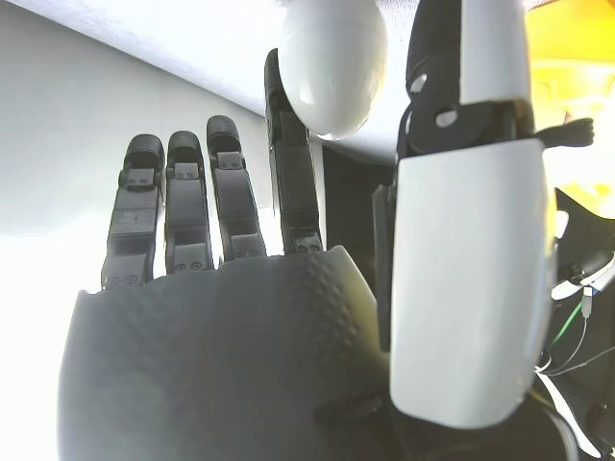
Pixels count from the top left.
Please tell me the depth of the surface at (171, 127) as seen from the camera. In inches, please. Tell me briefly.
The surface at (171, 127) lies at roughly 14.0 in from the camera.

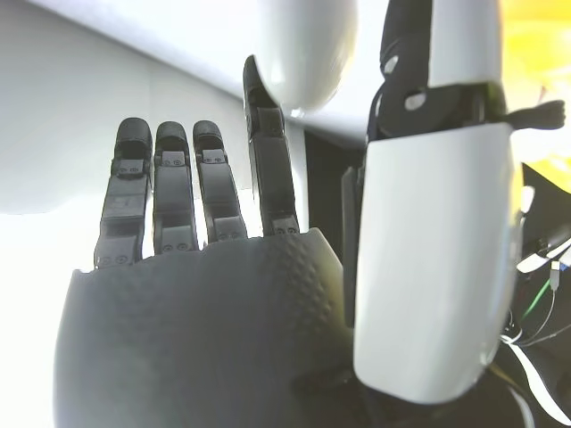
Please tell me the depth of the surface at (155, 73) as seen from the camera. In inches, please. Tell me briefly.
The surface at (155, 73) lies at roughly 13.7 in from the camera.

